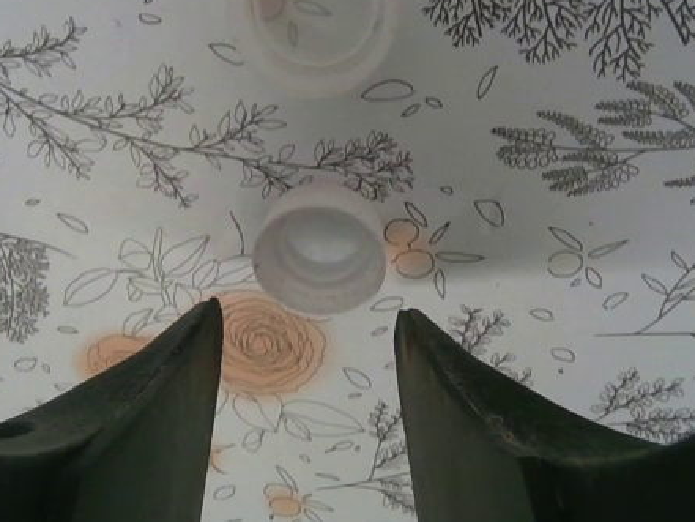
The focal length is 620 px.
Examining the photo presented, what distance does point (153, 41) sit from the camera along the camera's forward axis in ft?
0.43

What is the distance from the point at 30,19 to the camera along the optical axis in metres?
0.13

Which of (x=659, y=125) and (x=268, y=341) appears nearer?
(x=659, y=125)

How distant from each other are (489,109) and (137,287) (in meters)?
0.10

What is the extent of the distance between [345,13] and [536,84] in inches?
1.70

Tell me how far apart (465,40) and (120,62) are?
7.6cm

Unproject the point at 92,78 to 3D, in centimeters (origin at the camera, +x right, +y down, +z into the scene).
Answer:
(-5.8, -4.2, 13.7)

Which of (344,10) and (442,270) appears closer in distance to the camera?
(344,10)

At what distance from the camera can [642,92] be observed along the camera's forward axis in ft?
0.43

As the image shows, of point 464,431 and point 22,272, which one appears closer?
point 464,431

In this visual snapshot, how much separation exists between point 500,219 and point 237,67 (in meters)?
0.07

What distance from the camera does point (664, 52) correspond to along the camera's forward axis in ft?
0.42

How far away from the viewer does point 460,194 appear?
5.81 inches

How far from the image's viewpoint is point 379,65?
0.13 m

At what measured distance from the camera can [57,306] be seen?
173 millimetres

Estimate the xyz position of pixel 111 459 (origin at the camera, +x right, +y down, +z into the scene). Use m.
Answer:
(-0.026, 0.022, 0.067)

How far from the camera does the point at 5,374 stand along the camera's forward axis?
18.9 cm

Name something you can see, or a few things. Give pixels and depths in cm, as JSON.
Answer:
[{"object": "white bottle cap", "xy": [320, 246], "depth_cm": 15.7}]
